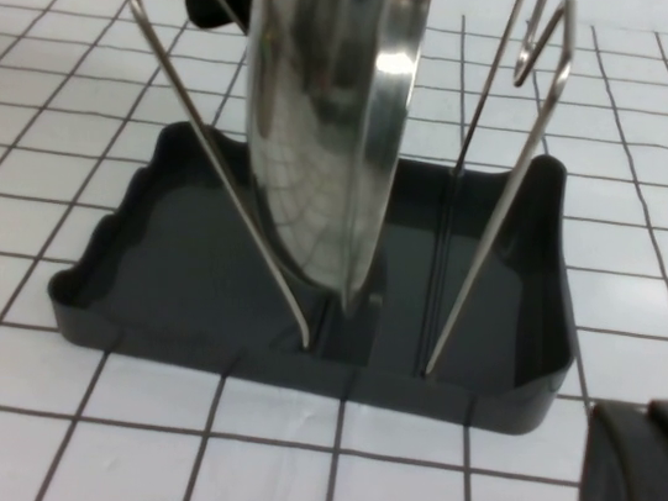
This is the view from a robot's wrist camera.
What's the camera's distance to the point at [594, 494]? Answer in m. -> Approx. 0.109 meters.
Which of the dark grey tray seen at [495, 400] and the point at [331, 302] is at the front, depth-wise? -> The dark grey tray seen at [495, 400].
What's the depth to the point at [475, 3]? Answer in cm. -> Approx. 53.8 centimeters.
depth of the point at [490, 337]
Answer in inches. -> Approx. 13.1 inches.
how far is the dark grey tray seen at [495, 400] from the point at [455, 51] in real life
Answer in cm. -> Approx. 31.2 centimeters.
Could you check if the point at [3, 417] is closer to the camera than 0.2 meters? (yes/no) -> No.
